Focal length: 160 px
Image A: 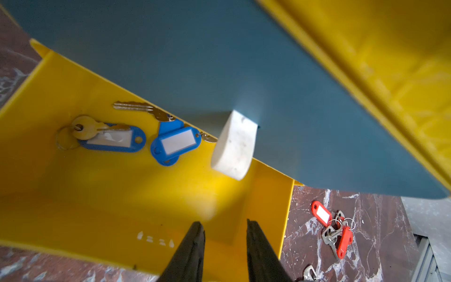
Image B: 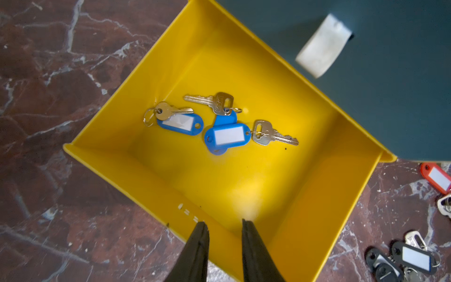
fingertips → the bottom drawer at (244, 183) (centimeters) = 8
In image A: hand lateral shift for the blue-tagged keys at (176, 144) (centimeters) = 5 left
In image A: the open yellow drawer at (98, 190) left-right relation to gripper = left
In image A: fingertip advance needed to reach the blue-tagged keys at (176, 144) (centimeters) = 7
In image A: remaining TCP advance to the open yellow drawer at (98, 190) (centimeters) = 3
